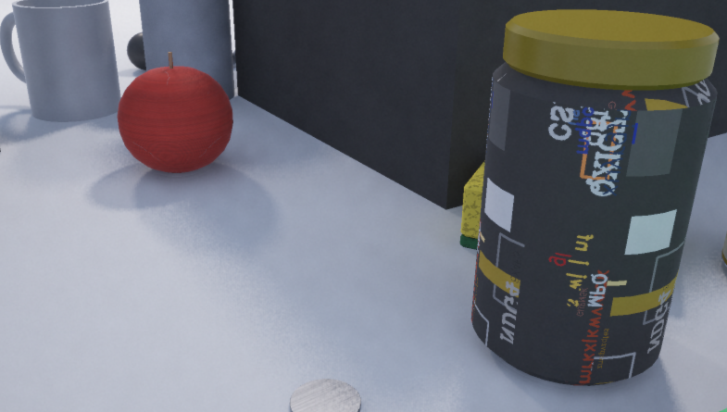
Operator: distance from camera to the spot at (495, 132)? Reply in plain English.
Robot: Maybe 0.250 metres.
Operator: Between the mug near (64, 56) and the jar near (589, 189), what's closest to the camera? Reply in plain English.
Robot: Pretty sure it's the jar.
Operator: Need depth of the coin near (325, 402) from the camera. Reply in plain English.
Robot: Depth: 0.251 metres.
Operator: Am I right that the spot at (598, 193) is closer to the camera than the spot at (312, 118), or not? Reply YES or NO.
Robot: YES
